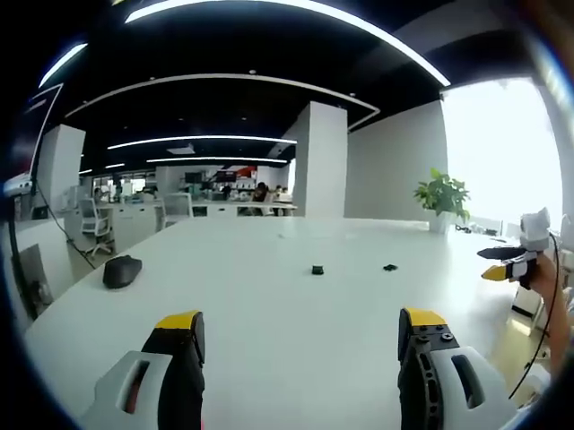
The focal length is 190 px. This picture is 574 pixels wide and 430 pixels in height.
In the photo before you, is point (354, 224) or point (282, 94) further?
point (282, 94)

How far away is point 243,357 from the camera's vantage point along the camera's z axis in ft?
0.40

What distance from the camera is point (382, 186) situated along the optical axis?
302.7 cm

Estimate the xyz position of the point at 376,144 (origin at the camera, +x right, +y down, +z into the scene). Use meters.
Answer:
(1.524, -1.511, 3.121)

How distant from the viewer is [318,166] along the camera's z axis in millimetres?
2859

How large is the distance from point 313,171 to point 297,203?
605 millimetres

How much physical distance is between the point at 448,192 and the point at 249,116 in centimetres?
380.7

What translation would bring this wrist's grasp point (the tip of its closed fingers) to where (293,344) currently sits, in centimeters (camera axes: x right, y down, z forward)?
(0.1, 5.5, 2.0)

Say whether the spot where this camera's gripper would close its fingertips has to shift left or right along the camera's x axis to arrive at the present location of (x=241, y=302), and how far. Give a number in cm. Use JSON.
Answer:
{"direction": "left", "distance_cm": 6.0}

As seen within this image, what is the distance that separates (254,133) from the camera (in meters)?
4.20

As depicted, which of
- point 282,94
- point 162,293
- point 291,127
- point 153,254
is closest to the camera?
point 162,293

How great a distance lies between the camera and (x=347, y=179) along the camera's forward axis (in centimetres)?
403.6

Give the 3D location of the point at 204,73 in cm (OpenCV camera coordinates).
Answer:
(-131.4, -217.8, 184.4)

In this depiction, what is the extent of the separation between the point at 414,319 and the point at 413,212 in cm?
285.9

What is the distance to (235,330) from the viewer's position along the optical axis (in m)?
0.16

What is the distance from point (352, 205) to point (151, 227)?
3.69 m

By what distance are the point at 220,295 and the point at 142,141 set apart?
5517mm

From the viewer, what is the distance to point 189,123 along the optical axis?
10.957 ft

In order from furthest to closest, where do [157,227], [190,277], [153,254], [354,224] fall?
[157,227] > [354,224] > [153,254] > [190,277]

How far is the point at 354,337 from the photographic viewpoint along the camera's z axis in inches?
5.91

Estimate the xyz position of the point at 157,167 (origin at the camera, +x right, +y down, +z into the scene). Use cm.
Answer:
(-417.9, -173.0, 446.3)

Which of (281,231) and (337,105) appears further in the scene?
(337,105)

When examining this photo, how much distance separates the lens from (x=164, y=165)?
453.9 centimetres

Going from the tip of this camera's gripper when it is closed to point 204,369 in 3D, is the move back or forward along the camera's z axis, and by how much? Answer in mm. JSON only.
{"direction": "back", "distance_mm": 22}

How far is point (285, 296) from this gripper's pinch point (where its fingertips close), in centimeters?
11.1

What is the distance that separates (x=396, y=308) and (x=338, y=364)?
0.11 m

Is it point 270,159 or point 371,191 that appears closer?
point 371,191
